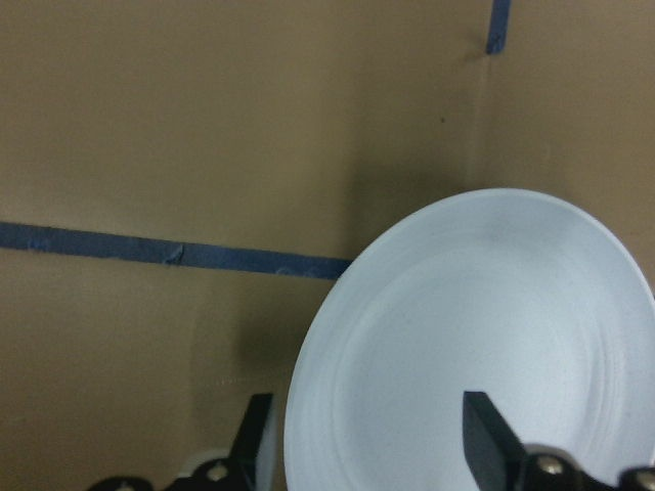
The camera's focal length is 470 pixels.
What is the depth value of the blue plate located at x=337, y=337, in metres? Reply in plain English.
Roughly 0.211 m.
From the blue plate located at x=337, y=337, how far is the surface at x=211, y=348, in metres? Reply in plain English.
My estimate is 0.057 m.
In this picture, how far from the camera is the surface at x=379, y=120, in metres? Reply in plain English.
The depth is 0.225 m.
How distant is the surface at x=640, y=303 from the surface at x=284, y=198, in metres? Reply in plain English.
It's about 0.185 m.
